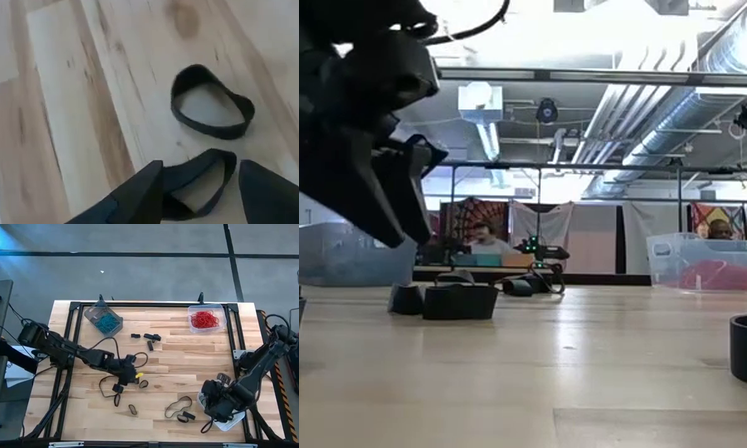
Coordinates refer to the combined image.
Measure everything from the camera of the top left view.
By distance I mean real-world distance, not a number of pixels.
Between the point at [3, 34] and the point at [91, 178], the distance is 13.3 centimetres.
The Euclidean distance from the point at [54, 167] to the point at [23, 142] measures 2.9 centimetres.
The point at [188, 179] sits 14.6 centimetres from the camera.
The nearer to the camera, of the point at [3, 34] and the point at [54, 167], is the point at [54, 167].
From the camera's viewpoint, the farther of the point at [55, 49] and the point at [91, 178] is the point at [55, 49].
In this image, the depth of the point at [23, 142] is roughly 18.4 centimetres.
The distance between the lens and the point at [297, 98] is 15.1 centimetres.
